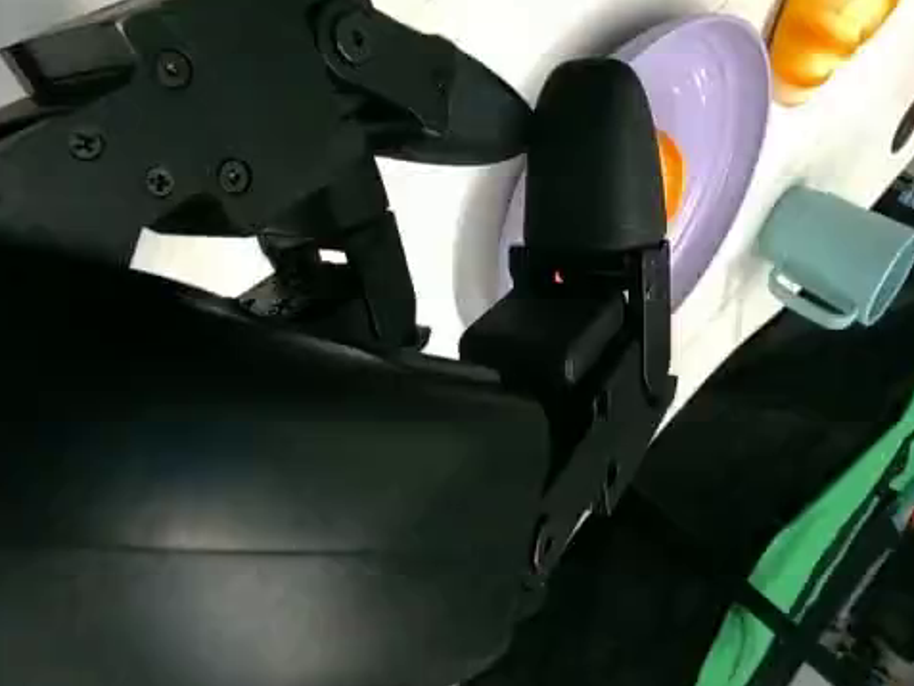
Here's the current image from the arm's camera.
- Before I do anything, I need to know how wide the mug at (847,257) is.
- Maybe 4.2 inches.
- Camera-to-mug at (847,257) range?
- It's 20.7 inches away.
